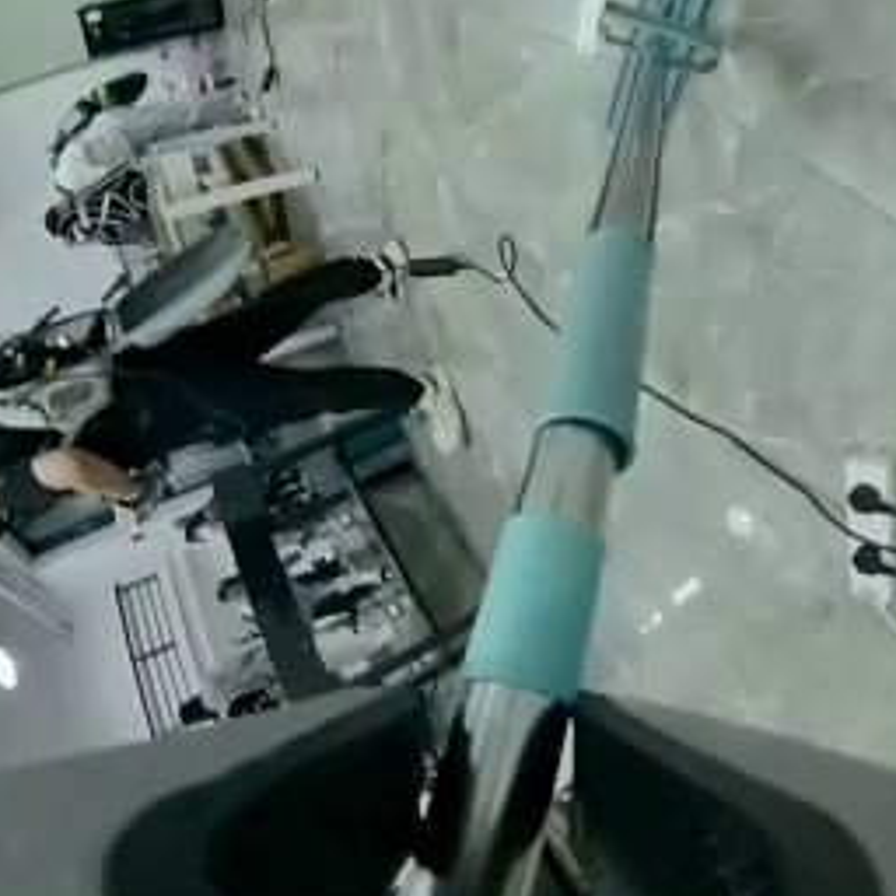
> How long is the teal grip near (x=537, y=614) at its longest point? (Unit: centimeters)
Looks like 3.3 centimeters.
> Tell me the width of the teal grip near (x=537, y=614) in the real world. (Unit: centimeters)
I'd put it at 2.1 centimeters.
